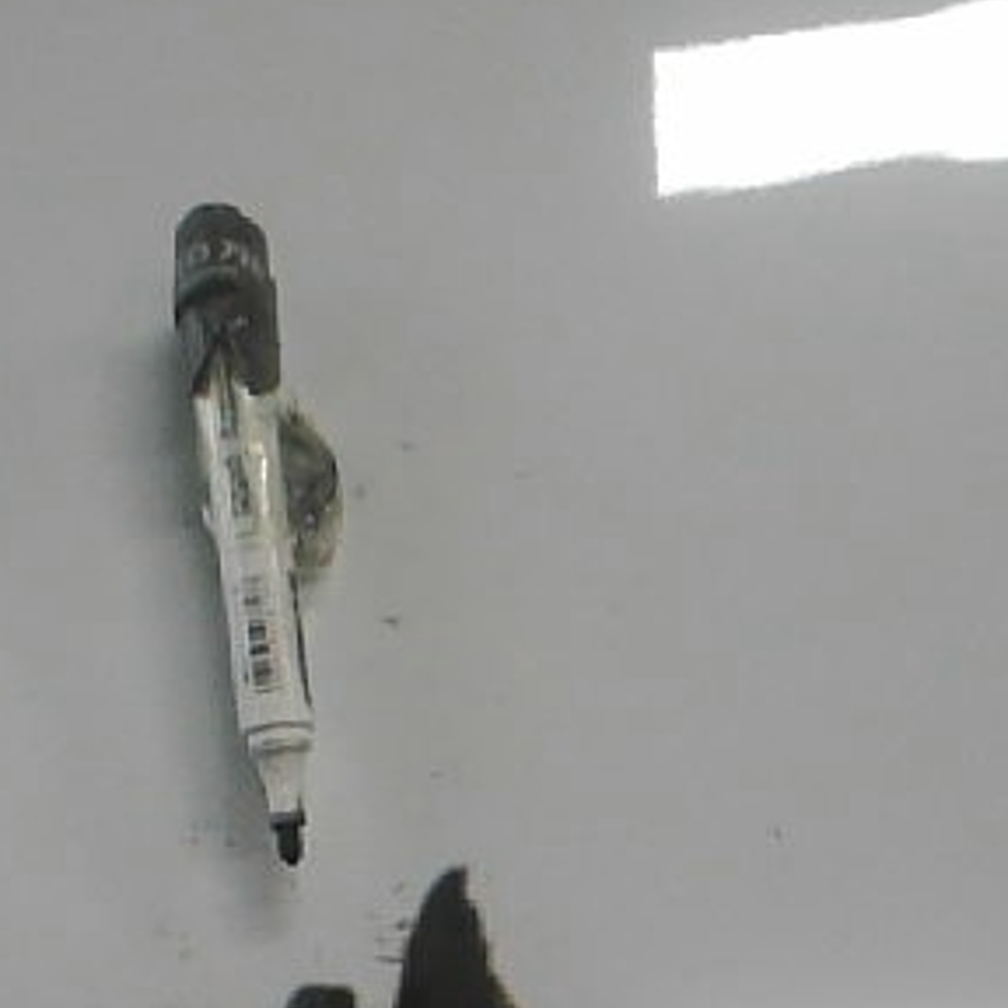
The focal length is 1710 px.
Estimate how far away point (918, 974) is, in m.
0.334
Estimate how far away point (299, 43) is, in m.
0.400
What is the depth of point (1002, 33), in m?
0.386
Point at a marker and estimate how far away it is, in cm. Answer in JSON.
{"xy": [250, 582], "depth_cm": 34.1}
